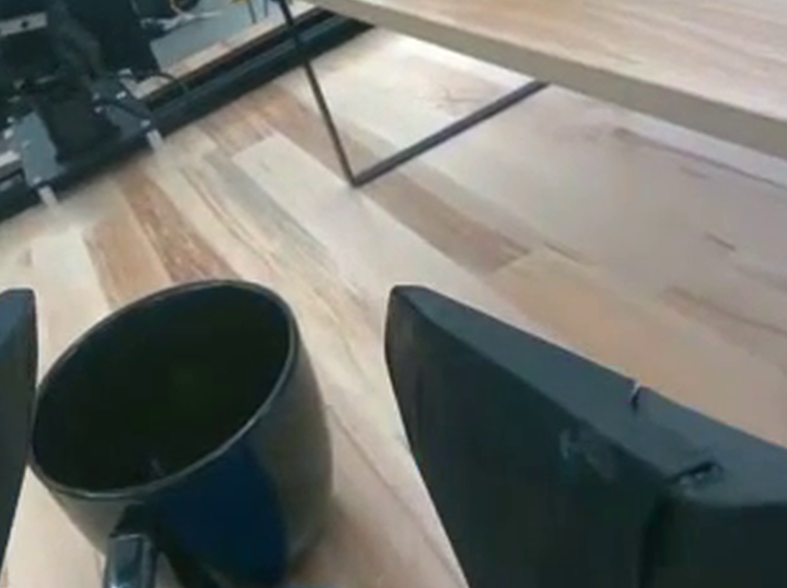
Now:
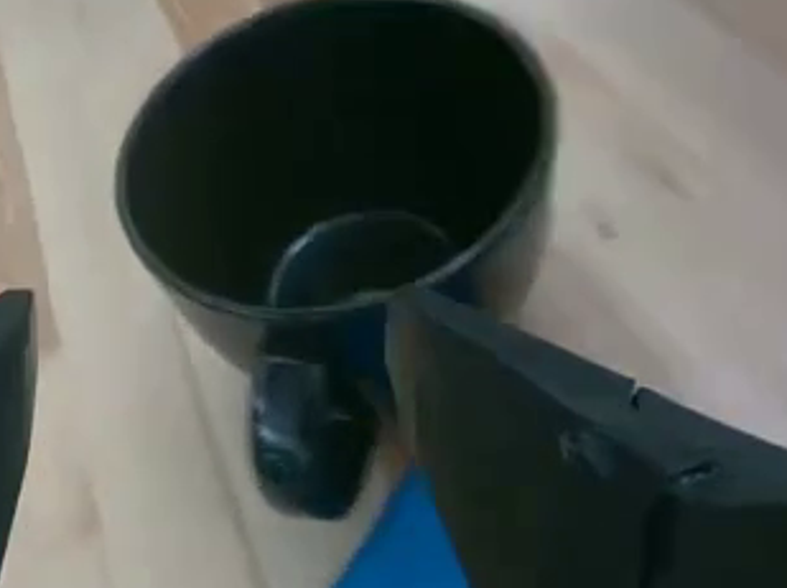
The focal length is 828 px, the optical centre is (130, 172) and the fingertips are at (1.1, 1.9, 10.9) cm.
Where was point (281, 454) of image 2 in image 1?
out of view
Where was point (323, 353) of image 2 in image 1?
[159, 529]
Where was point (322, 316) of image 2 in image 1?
[158, 491]
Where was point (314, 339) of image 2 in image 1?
[153, 517]
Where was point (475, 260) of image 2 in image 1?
[252, 429]
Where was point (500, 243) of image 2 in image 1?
[268, 418]
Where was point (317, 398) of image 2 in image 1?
[149, 566]
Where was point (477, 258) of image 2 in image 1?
[253, 427]
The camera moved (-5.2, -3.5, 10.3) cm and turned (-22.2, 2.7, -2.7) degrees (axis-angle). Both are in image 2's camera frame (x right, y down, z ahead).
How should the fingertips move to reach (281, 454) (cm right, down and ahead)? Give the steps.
Match in image 1: out of view, so can't triangulate
Estimated depth ≈ 19.1 cm
Right of the camera = (x − centre x) × depth / focal length = (281 − 130) × 19.1 / 828 = 3.5 cm
Down from the camera = (y − centre y) × depth / focal length = (454 − 172) × 19.1 / 828 = 6.5 cm
Offset = (right, down, depth) − fingertips = (3.5, 6.5, 19.1) − (1.1, 1.9, 10.9) = (2.4, 4.6, 8.2) cm
Would closing now pinch that exact spot? no
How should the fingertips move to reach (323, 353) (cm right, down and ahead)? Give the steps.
Match in image 1: (159, 529)
Lens distortion: small
Without the rotation = (159, 529) rotated by (22.2, -2.7, 2.7) degrees = (111, 188)
Shift in x = 111 − 323 = -212 px
Pixels from centre = 111 − 130 = -19 px
Depth = (focal length × move right − pixels from centre × move ahead) / shift = (828 × (-5.2) − (-19) × 10.3) / (-212) = (-4305.6 − (-195.7)) / (-212) = -4109.9 / (-212) = 19.4 cm
Right of the camera = (x − centre x) × depth / focal length = (323 − 130) × 19.4 / 828 = 4.5 cm
Down from the camera = (y − centre y) × depth / focal length = (353 − 172) × 19.4 / 828 = 4.2 cm
Offset = (right, down, depth) − fingertips = (4.5, 4.2, 19.4) − (1.1, 1.9, 10.9) = (3.4, 2.3, 8.5) cm
Would closing now pinch that exact spot? no
